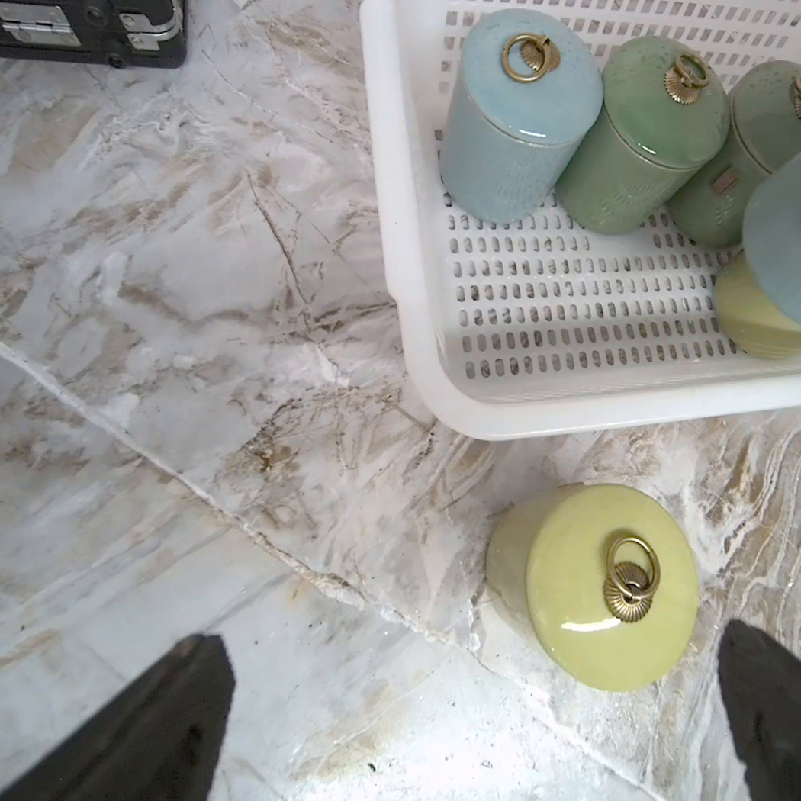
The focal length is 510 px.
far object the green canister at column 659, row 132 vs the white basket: the white basket
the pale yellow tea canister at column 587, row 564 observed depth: 21.2 cm
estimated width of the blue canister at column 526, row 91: 7.3 cm
